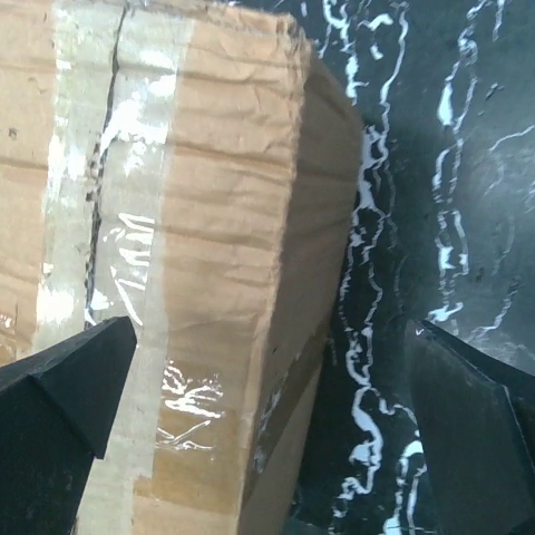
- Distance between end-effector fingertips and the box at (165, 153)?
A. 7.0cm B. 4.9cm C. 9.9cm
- A
